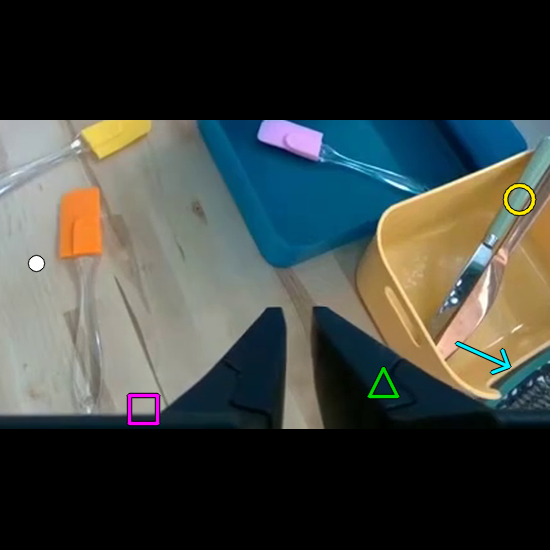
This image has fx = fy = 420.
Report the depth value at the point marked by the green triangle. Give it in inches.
2.7 inches.

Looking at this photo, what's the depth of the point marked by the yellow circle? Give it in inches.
13.3 inches.

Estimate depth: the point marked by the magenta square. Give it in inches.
11.7 inches.

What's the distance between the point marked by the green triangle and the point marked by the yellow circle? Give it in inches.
13.1 inches.

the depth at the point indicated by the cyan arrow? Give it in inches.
12.2 inches.

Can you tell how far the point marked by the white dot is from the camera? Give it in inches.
12.4 inches.

